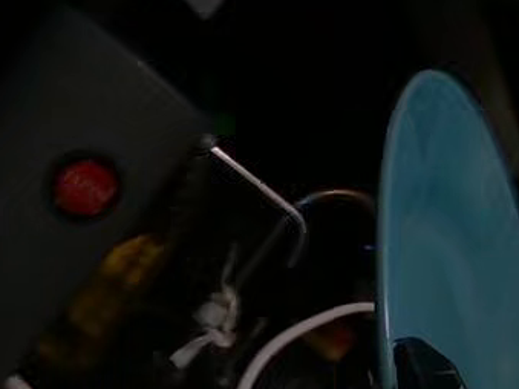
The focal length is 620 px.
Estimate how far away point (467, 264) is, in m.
0.22
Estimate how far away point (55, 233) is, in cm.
36.9
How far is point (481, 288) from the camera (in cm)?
22.4
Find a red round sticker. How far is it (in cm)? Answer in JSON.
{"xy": [86, 183], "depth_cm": 36.2}
